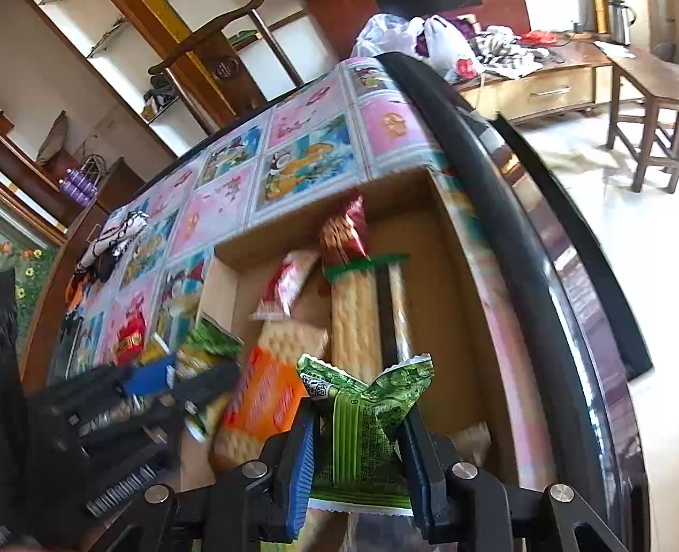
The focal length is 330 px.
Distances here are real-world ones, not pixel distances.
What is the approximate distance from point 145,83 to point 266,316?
5.472 ft

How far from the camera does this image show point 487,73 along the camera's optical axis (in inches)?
42.84

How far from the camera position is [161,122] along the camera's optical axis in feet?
4.350

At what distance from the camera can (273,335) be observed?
0.734 feet

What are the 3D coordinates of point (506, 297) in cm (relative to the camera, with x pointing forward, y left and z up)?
(19.4, -10.8, -1.2)

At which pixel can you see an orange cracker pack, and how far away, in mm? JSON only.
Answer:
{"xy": [266, 395], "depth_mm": 199}

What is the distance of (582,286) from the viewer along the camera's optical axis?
180 mm

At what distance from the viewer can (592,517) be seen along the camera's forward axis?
0.043m

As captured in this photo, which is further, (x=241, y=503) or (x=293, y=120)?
(x=293, y=120)

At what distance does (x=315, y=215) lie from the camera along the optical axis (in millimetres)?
267

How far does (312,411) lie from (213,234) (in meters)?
0.338

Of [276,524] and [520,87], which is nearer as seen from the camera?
[276,524]

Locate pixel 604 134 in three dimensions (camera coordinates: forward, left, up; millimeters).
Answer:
(1114, -1273, 764)

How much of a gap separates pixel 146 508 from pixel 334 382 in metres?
0.074

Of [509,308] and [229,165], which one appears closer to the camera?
[509,308]

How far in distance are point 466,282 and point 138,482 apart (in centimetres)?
19.3

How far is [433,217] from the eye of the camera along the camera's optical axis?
0.245 metres

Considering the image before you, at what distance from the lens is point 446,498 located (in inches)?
2.56
